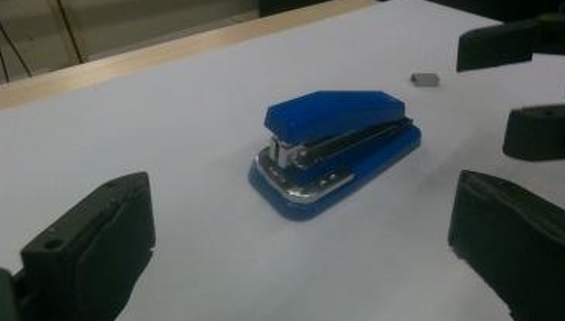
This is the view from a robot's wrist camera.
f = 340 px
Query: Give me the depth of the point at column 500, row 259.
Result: 75 millimeters.
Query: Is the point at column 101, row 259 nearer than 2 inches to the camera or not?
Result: No.
